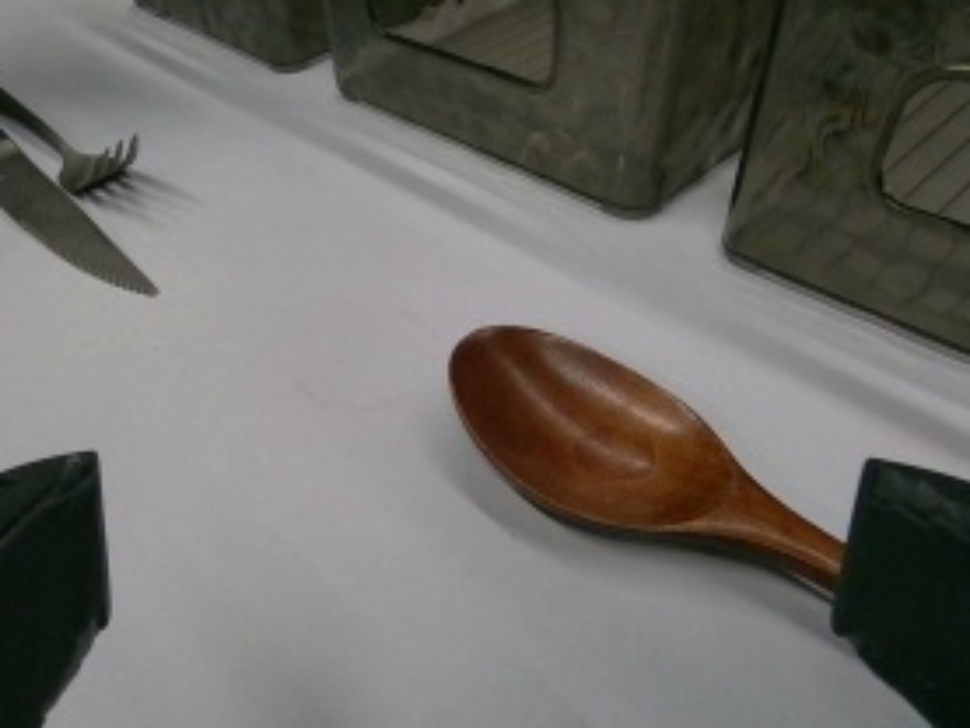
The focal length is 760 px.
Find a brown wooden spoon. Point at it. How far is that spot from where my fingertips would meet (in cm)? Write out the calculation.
Where the fingertips would meet: at (452, 464), depth ≈ 11.2 cm
Brown wooden spoon: at (604, 449), depth ≈ 15.7 cm
Forward = object depth - fingertip depth = 15.7 - 11.2 = 4.5 cm
Right of the fingertips ≈ 3.5 cm
Down from the fingertips ≈ 0.0 cm
Straight-line distance = √(forward² + right² + down²) = √(4.5² + 3.5² + 0.0²) = 5.7 cm
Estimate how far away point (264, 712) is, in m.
0.139
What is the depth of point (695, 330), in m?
0.193
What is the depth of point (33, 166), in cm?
29.2
